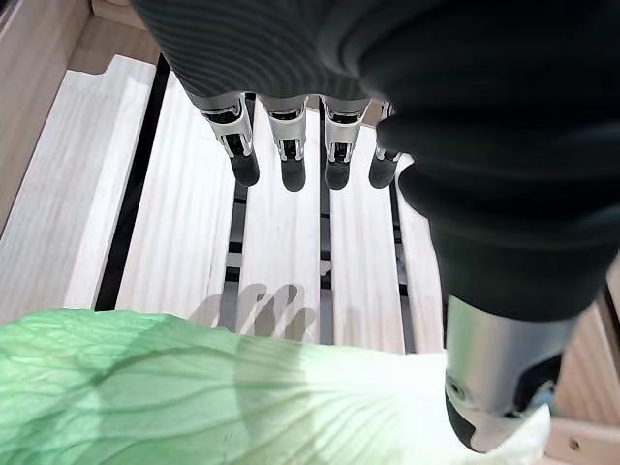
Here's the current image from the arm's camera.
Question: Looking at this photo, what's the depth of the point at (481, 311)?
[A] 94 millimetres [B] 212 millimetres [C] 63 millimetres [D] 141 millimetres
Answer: C

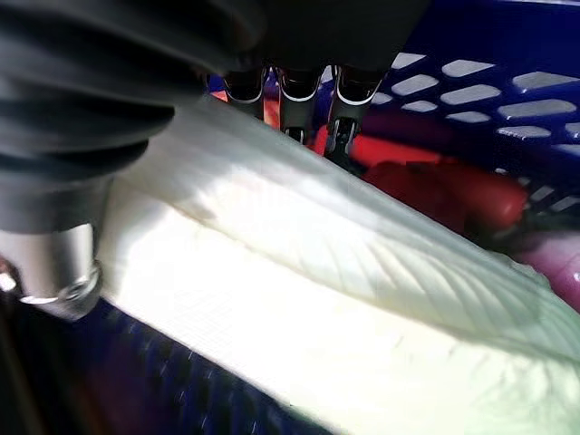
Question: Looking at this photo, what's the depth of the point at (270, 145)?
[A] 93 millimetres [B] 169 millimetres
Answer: A

